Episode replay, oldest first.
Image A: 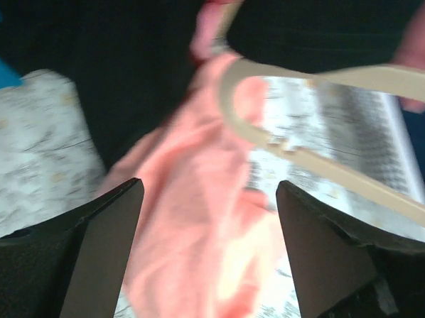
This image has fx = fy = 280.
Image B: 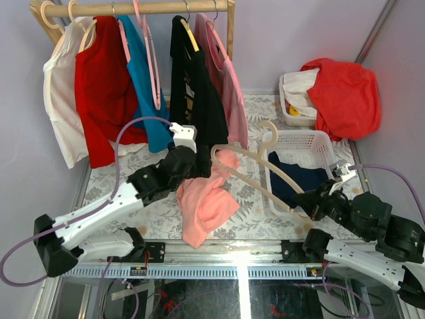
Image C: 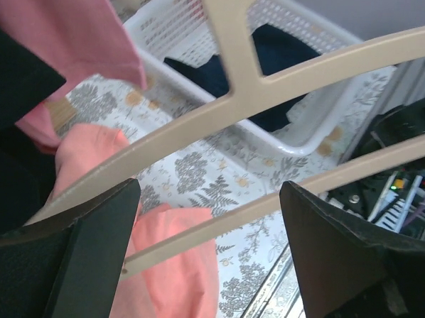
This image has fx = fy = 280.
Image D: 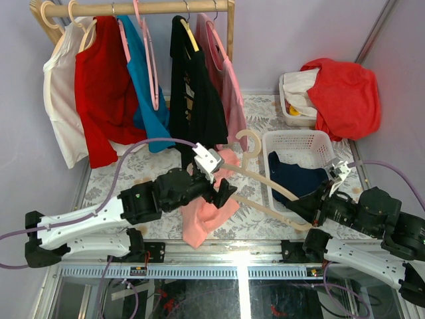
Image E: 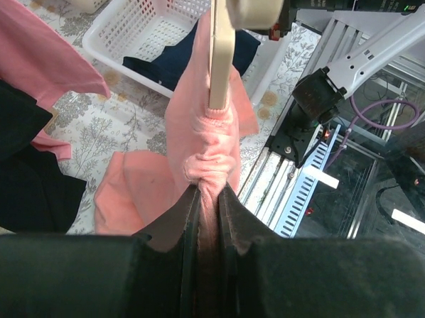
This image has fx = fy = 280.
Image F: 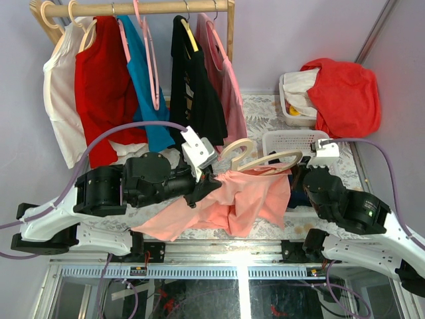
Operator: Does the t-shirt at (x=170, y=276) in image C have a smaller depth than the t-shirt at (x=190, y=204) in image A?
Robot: Nope.
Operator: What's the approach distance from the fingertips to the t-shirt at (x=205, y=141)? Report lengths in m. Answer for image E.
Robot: 0.007 m.
